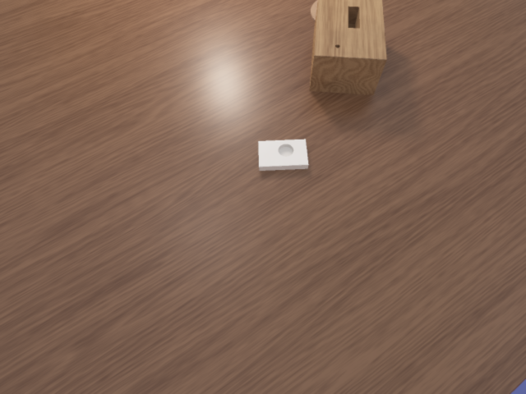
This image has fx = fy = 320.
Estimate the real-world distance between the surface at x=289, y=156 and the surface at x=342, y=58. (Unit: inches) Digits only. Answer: 5.9
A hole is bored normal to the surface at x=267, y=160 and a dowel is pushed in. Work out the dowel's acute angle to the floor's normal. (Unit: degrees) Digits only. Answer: 0
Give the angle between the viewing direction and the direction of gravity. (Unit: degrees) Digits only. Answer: 27
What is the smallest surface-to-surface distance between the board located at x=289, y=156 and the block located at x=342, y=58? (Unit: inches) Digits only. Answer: 3.8
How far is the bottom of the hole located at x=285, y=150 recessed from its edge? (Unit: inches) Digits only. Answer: 0.3
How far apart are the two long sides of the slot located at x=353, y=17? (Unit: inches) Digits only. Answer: 0.6
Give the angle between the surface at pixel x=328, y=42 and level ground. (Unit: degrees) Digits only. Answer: 0
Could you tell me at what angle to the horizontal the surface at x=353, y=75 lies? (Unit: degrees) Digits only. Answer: 90
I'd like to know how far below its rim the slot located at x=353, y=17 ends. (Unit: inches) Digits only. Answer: 1.1
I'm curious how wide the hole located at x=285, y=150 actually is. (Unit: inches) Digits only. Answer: 0.8
